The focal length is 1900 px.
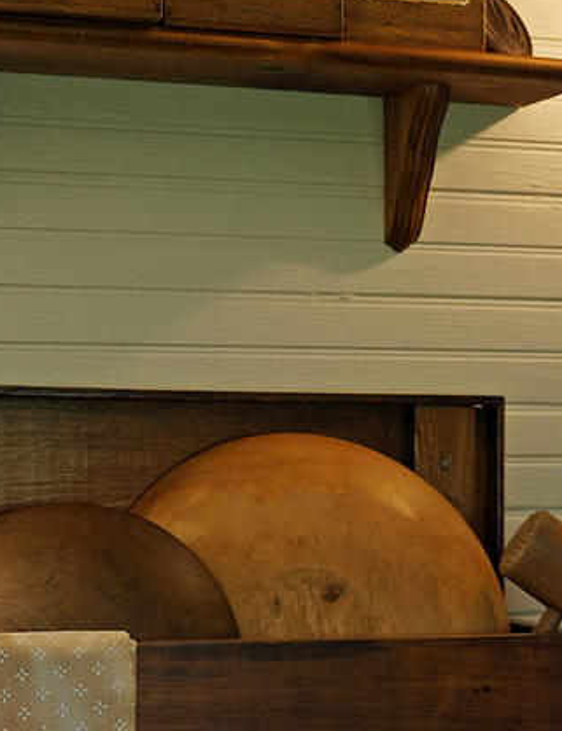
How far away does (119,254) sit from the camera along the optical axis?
2.06 metres

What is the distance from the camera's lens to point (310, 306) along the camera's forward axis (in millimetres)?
2118

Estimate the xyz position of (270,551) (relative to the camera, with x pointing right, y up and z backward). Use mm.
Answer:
(-11, -190, -1938)

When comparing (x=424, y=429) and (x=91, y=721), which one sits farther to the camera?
(x=424, y=429)

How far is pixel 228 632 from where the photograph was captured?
6.09 ft

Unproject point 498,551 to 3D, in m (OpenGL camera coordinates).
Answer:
(0.25, -0.21, -2.15)

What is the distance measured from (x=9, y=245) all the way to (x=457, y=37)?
522 millimetres

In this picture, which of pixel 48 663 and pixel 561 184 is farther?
pixel 561 184

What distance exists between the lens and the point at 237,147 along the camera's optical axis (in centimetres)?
210

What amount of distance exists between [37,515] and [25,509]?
0.04 meters

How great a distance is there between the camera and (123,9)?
1.82m

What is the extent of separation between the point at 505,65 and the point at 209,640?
681mm

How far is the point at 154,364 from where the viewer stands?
2.06 metres

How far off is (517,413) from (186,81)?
21.1 inches

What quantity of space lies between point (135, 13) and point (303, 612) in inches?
24.3

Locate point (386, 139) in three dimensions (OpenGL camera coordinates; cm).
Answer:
(12, 26, -215)

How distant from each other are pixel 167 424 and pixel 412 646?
1.41ft

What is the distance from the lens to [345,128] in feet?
7.02

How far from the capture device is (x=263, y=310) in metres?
2.10

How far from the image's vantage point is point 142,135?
2.07 meters

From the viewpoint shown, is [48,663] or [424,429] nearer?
[48,663]
